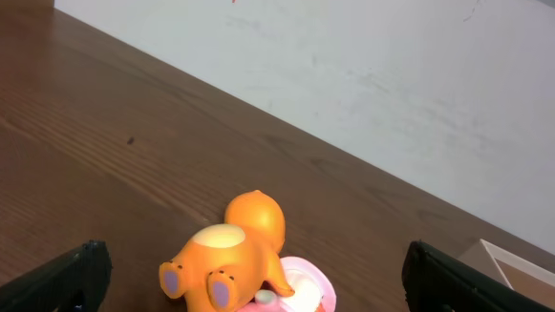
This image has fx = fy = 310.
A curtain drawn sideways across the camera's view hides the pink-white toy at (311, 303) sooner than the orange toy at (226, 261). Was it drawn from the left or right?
Right
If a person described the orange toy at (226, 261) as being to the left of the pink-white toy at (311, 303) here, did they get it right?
Yes
